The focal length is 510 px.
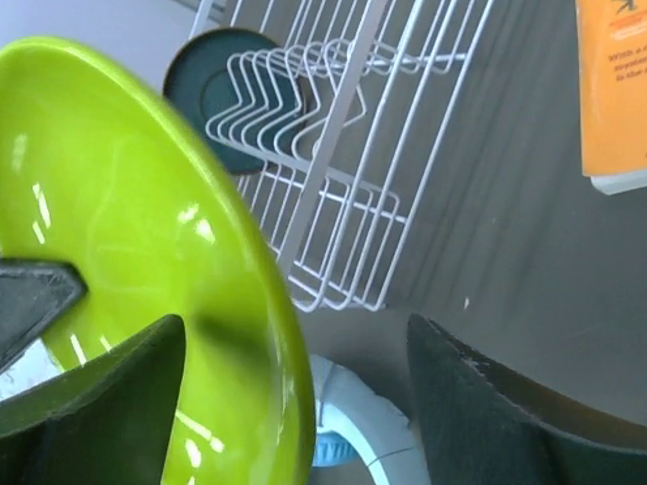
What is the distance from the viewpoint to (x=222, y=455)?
0.159 meters

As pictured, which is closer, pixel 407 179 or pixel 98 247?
pixel 98 247

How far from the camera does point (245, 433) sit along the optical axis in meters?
0.150

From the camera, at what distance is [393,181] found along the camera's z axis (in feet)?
1.280

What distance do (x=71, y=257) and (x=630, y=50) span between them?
267mm

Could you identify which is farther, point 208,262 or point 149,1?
point 149,1

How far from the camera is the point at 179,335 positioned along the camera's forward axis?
0.443 ft

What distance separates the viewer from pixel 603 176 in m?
0.241

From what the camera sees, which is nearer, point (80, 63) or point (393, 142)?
point (80, 63)

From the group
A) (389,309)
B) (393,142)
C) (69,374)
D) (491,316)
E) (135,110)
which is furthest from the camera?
(393,142)

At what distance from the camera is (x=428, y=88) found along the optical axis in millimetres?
383

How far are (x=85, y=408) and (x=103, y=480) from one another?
0.051 feet

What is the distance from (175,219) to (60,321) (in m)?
0.088

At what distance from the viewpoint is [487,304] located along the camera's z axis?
0.297 m

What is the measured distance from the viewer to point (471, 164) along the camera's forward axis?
0.332m

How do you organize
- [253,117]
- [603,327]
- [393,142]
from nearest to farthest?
[603,327] → [393,142] → [253,117]

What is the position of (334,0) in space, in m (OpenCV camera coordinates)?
(0.011, -0.249, 0.529)

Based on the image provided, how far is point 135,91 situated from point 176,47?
0.801m

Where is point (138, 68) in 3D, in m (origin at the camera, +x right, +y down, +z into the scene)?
(-0.296, -0.279, 0.812)

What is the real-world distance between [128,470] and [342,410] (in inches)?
8.05

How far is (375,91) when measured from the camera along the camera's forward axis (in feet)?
1.435

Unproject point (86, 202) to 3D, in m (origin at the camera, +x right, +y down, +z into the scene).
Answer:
(-0.081, -0.014, 0.172)

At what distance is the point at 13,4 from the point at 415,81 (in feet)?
2.067
